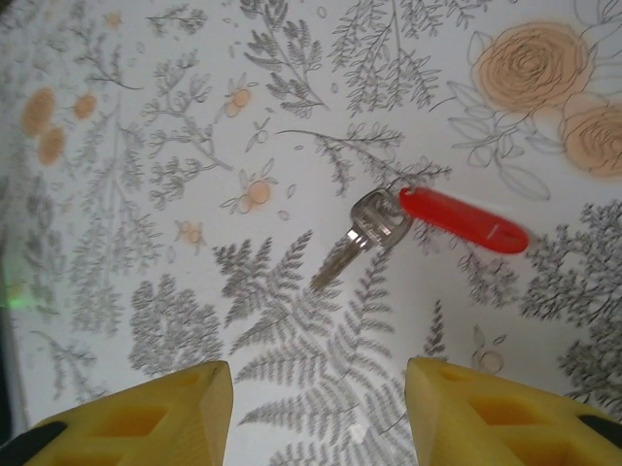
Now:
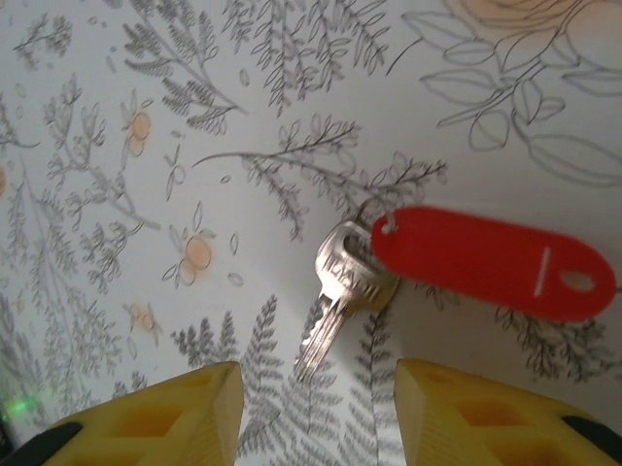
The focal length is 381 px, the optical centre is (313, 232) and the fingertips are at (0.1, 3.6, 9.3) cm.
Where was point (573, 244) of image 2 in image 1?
[511, 225]
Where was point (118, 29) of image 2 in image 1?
[246, 31]
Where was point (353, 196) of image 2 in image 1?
[388, 176]
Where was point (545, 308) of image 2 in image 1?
[491, 245]
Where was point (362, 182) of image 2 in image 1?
[396, 168]
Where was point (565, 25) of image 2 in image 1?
[532, 112]
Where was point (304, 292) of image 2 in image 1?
[334, 231]
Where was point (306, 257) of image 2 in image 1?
[343, 209]
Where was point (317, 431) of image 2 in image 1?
[314, 329]
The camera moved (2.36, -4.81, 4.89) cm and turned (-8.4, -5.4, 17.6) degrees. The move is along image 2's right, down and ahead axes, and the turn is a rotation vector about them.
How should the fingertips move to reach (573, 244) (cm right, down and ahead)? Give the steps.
In image 1: (511, 225)
Lens distortion: small
Corrected for the turn = (511, 225) rotated by (8.4, 5.4, -17.6) degrees = (543, 97)
Parallax in y = 97 - 244 = -147 px
Pixels from centre = 97 - 232 = -135 px
Depth = (focal length * move down - pixels from centre * move ahead) / parallax = (381 * (-4.81) - (-135) * 4.89) / (-147) = (-1832.61 - (-660.15)) / (-147) = -1172.46 / (-147) = 8.0 cm
Right of the camera = (x - centre x) * depth / focal length = (573 - 313) * 8.0 / 381 = 5.5 cm
Down from the camera = (y - centre y) * depth / focal length = (244 - 232) * 8.0 / 381 = 0.3 cm
Offset = (right, down, depth) - fingertips = (5.5, 0.3, 8.0) - (0.1, 3.6, 9.3) = (5.4, -3.3, -1.3) cm
Between the fingers? no
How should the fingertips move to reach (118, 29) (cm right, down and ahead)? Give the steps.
In image 1: (246, 31)
Lens distortion: small
Corrected for the turn = (246, 31) rotated by (8.4, 5.4, -17.6) degrees = (208, -13)
Parallax in x = 208 - 118 = 90 px
Pixels from centre = 208 - 313 = -105 px
Depth = (focal length * move right - pixels from centre * move ahead) / parallax = (381 * 2.36 - (-105) * 4.89) / 90 = (899.16 - (-513.45)) / 90 = 1412.61 / 90 = 15.7 cm
Right of the camera: about -8.2 cm
Down from the camera: about -8.5 cm
Offset = (right, down, depth) - fingertips = (-8.2, -8.5, 15.7) - (0.1, 3.6, 9.3) = (-8.3, -12.1, 6.4) cm
Between the fingers? no
